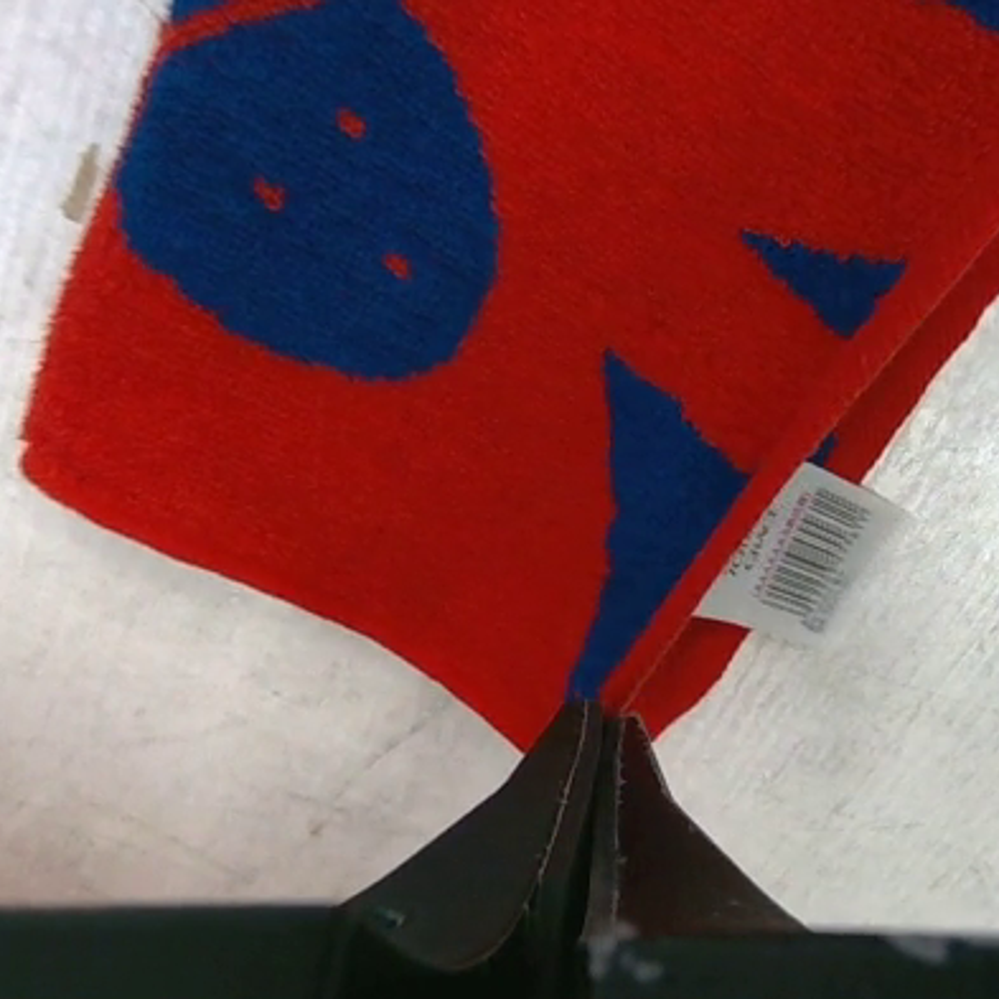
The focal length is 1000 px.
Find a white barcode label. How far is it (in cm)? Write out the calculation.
Location: (784, 583)
Opposite edges: (755, 629), (854, 483)
Size in the image = sqrt((854 - 755)**2 + (629 - 483)**2) = 176 px
Physical size ~ 3.1 cm
Depth = focal length * physical size / size in the image = 1000 * 3.1 / 176 = 17.6 cm
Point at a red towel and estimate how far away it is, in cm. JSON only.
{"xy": [468, 306], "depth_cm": 15.7}
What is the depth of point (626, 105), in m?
0.144
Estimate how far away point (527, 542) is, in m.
0.174
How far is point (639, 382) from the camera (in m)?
0.161
